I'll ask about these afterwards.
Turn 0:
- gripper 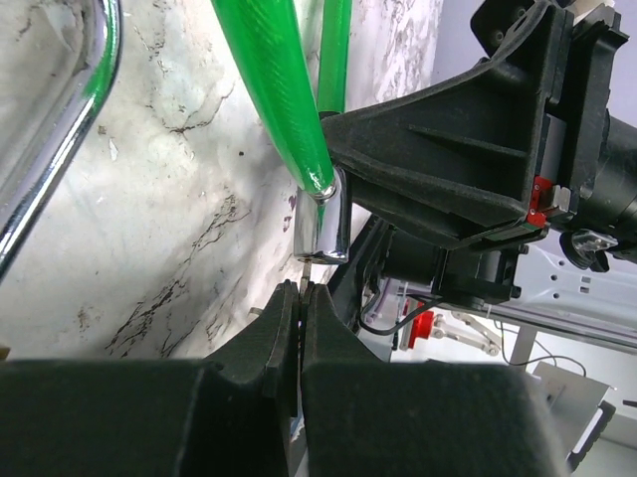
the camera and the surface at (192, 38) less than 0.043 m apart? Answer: No.
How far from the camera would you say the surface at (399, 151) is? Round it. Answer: About 0.15 m.
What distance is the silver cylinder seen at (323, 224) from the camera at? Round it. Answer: About 0.14 m.
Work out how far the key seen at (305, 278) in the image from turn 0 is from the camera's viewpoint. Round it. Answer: About 0.15 m.
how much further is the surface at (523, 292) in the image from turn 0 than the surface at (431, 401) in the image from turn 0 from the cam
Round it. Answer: About 0.36 m.
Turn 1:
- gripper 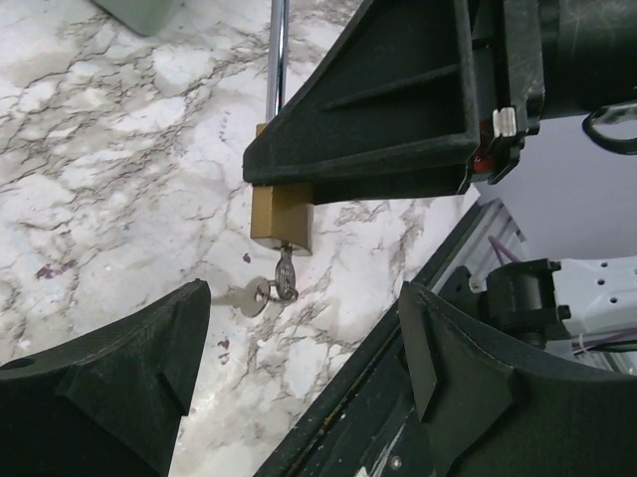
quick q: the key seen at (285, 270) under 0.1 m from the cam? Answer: No.
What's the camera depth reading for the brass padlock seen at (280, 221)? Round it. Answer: About 0.15 m.
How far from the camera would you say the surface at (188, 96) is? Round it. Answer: About 0.37 m.
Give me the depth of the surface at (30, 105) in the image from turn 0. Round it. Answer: About 0.07 m.
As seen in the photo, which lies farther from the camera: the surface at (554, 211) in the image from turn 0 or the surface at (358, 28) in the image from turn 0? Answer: The surface at (358, 28) in the image from turn 0.
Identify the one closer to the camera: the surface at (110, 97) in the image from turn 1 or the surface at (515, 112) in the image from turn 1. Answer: The surface at (515, 112) in the image from turn 1.
